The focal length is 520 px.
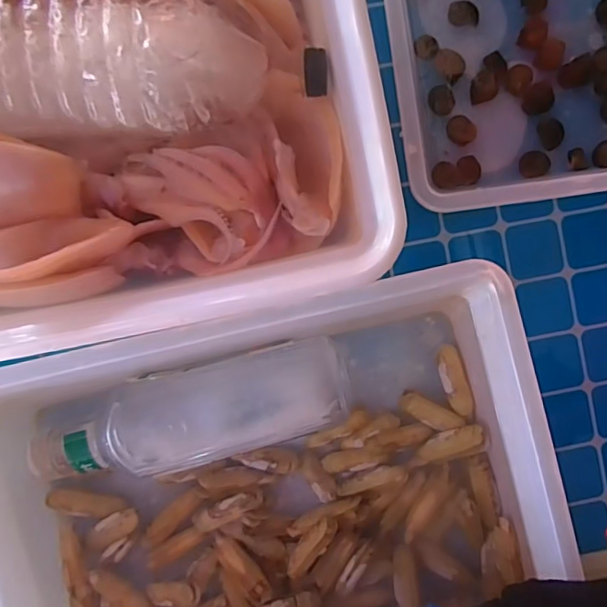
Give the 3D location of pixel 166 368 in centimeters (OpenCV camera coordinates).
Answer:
(-10.4, 5.3, 42.7)

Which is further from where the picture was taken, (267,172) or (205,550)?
(205,550)

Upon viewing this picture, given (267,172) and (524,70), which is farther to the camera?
(524,70)

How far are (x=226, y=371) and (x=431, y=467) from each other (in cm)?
19.2

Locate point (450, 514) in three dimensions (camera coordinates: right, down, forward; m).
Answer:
(0.126, 0.179, 0.417)

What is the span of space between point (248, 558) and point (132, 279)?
0.246 m

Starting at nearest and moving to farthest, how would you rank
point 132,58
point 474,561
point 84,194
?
1. point 132,58
2. point 84,194
3. point 474,561

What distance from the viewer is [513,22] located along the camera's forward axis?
435 mm

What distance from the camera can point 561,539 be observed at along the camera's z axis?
1.148 ft

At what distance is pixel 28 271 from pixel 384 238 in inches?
8.58

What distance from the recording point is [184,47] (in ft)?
1.024

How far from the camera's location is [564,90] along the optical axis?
43.3 cm

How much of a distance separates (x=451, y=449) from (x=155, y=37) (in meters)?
0.357

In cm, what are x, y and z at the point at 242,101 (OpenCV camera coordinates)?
(-3.4, -12.4, 33.4)

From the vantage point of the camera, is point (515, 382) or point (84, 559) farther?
point (84, 559)

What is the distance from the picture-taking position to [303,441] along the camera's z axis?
0.437m

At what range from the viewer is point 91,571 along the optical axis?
433 mm

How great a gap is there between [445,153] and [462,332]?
156mm

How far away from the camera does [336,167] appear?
340 mm

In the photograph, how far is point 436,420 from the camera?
425 millimetres

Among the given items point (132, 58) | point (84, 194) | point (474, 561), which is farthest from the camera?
point (474, 561)

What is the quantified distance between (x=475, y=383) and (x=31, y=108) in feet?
1.209

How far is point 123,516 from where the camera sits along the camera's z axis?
0.440 meters
